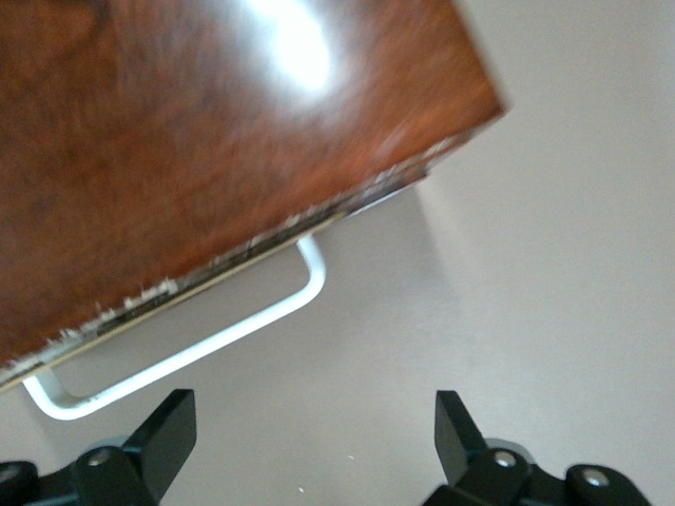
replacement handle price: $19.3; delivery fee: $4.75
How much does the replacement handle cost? $19.3
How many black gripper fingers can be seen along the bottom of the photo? There are two black gripper fingers.
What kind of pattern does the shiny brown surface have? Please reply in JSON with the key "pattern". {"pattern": "wood grain"}
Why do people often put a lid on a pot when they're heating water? A lid keeps the heat in, so the water boils sooner.
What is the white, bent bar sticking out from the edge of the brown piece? A handle
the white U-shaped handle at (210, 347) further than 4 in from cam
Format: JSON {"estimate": true}
